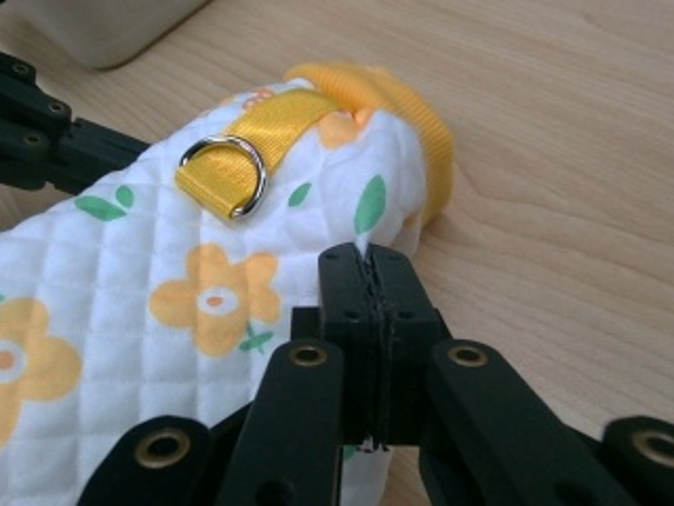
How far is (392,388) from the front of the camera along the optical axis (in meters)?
0.07

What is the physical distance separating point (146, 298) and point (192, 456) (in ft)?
0.19

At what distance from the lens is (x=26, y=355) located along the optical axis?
0.296ft

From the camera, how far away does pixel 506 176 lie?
177 mm

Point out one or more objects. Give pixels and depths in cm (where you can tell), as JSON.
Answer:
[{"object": "metal D-ring", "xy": [226, 176]}, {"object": "yellow strap", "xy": [268, 131], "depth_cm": 12.4}]

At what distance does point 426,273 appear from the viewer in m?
0.16

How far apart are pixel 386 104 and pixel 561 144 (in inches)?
3.23

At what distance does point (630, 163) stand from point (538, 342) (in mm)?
78

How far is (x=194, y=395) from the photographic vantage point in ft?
0.27

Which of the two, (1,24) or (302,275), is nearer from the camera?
(302,275)

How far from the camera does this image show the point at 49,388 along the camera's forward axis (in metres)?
0.09

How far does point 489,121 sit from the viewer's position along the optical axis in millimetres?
193

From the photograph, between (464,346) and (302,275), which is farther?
(302,275)

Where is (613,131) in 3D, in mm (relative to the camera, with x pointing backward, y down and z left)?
(-176, -46, -104)

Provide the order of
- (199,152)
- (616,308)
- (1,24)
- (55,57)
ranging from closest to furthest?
(199,152), (616,308), (55,57), (1,24)

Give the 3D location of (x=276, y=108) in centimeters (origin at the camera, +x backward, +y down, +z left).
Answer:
(-12.9, -4.1, 1.7)

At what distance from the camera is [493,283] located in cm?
15.6

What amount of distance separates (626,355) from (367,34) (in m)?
0.19
